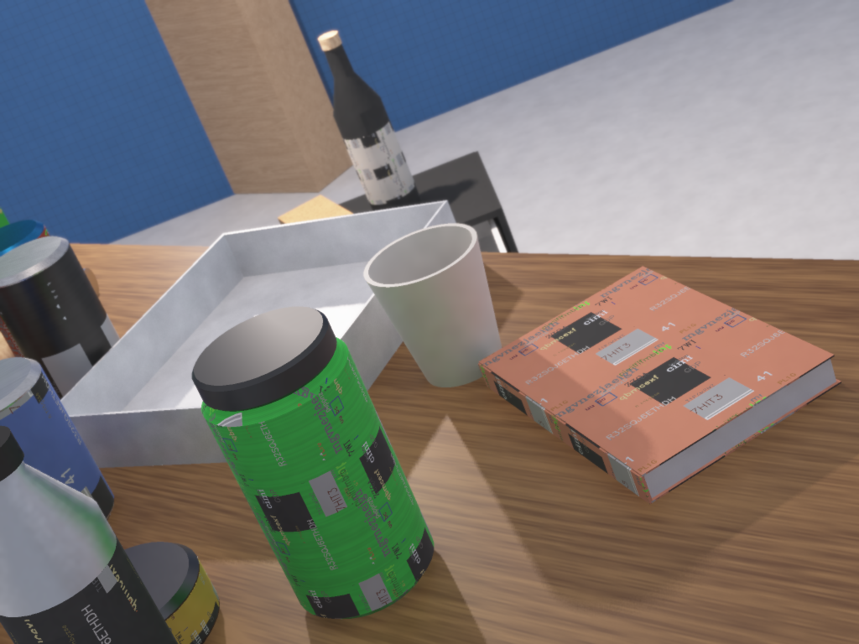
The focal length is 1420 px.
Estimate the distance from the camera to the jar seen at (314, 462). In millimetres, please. Around 667 millimetres.
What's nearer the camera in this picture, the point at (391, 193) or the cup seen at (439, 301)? The cup seen at (439, 301) is closer.
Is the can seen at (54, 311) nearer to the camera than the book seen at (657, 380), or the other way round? The book, it seems.
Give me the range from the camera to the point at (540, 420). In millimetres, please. Estimated at 804 millimetres.
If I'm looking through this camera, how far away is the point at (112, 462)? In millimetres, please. Close to 948 millimetres.
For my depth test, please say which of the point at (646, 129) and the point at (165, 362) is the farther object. The point at (646, 129).
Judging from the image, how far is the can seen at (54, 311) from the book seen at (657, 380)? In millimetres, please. Best guess: 444 millimetres.
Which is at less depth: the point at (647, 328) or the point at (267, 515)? The point at (267, 515) is closer.
